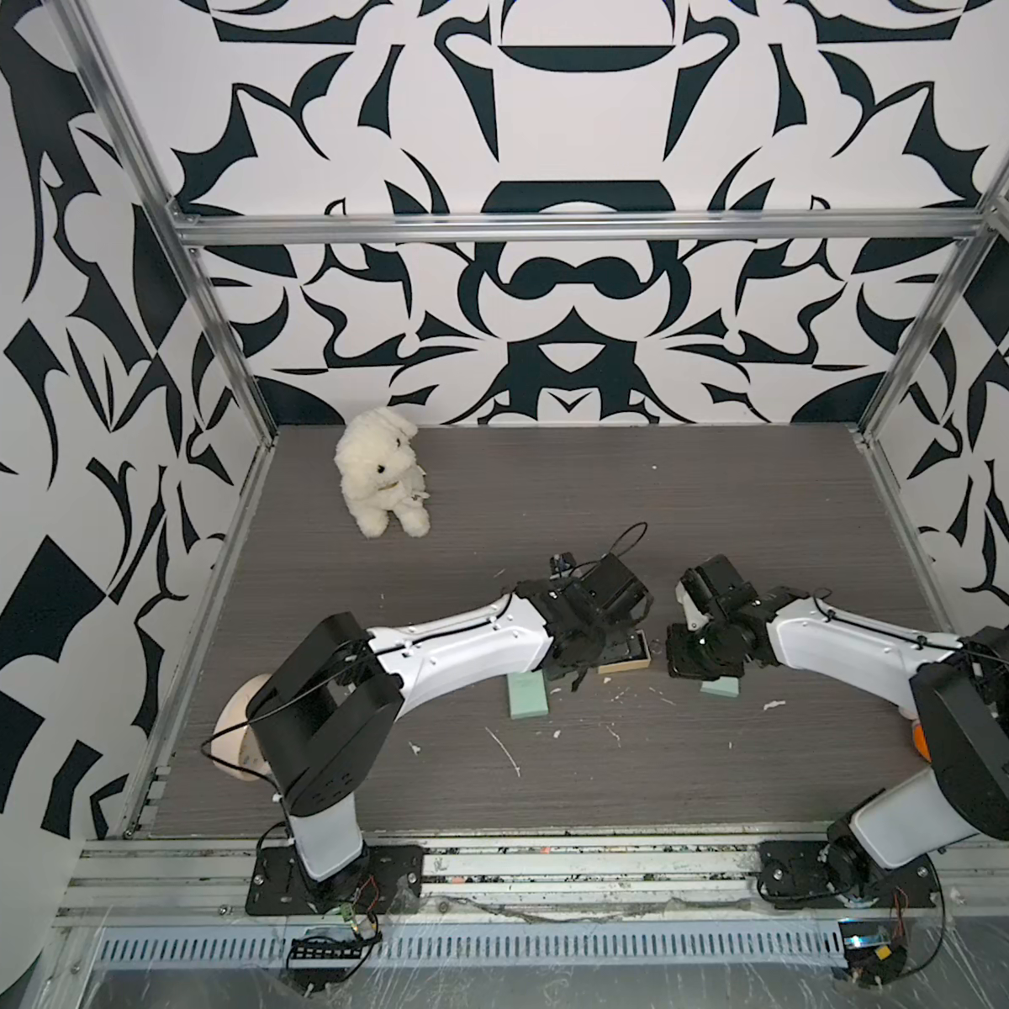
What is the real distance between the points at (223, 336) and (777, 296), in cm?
93.4
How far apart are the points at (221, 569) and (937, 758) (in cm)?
105.0
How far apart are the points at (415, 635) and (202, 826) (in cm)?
52.8
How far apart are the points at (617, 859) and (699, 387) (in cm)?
80.7
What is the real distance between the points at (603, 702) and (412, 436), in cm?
49.4
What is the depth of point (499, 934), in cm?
72.5
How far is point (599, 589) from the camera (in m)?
0.682
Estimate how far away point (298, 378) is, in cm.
119.3
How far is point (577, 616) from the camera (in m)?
0.635
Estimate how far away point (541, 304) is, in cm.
106.9
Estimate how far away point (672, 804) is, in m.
0.814
